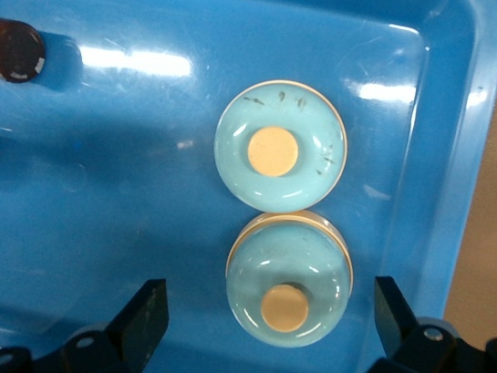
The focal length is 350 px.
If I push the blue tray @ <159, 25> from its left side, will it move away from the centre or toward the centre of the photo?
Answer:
toward the centre
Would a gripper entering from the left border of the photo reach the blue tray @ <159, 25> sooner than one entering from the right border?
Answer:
yes
